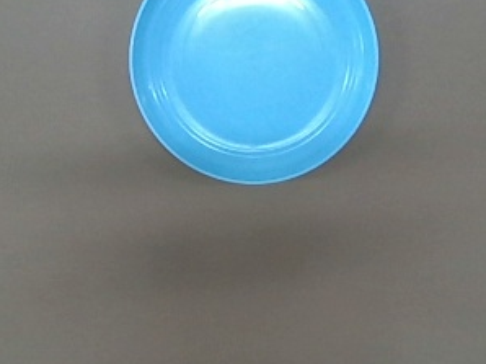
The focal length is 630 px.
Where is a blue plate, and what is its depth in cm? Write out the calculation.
Location: (255, 35)
Edge pixels: (131, 59), (377, 59)
Span in pixels = 377 - 131 = 246 px
True span ≈ 19.6 cm
Distance = focal length * true span / span in pixels = 630 * 19.6 / 246 = 50.2 cm
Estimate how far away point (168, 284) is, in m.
0.566
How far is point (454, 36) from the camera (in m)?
0.519
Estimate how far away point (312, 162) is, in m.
0.520
